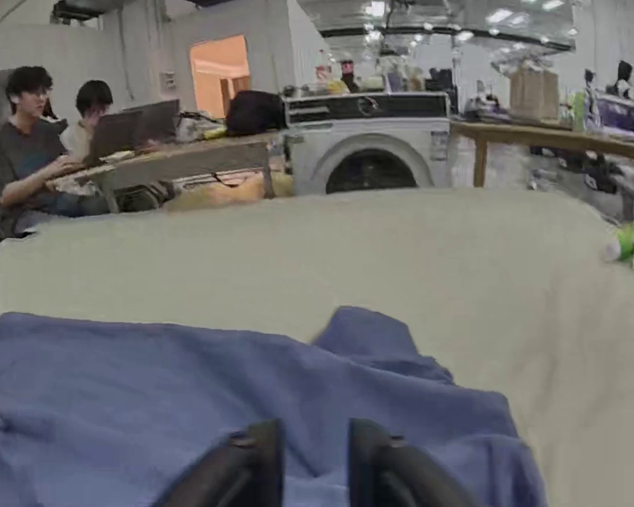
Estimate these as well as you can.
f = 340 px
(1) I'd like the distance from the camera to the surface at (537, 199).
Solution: 32 inches
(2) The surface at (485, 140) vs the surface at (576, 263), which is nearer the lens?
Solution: the surface at (576, 263)
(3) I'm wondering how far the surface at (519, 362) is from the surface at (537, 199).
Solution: 28 inches
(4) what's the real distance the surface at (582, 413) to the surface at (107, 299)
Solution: 25 inches
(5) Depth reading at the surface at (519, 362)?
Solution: 11 inches
